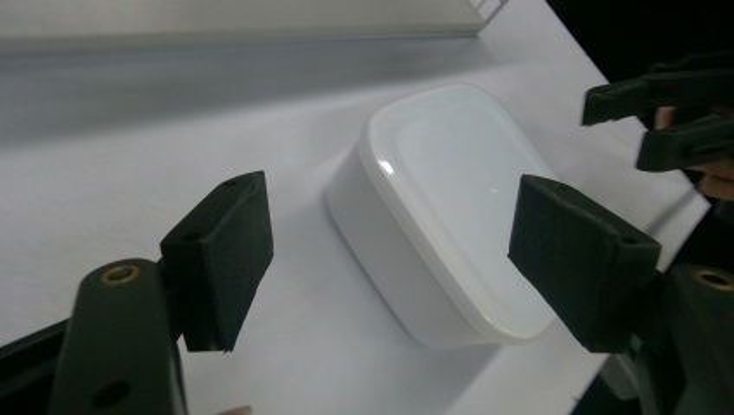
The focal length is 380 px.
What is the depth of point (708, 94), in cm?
23.0
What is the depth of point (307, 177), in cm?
21.5
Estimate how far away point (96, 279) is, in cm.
6.9
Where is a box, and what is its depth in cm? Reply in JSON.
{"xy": [450, 208], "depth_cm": 16.2}
